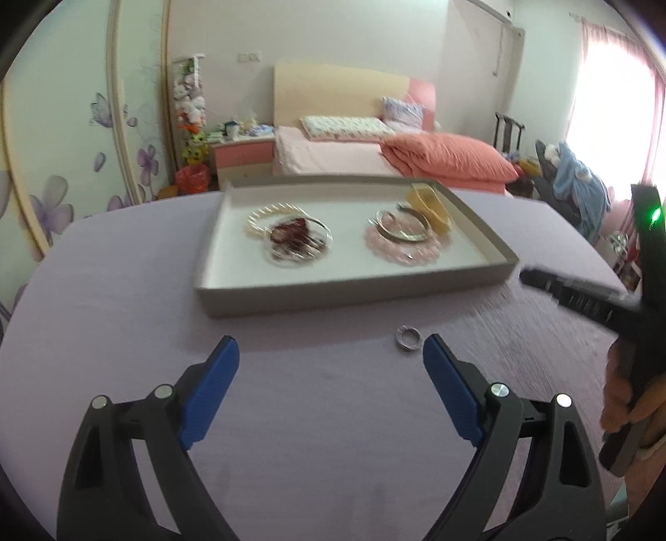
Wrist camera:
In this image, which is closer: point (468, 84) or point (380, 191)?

point (380, 191)

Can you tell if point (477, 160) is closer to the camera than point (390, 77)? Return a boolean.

true

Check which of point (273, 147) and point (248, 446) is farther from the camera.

point (273, 147)

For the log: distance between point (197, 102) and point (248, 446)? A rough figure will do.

approx. 2.1 m

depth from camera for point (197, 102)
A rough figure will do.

approx. 1.4 m

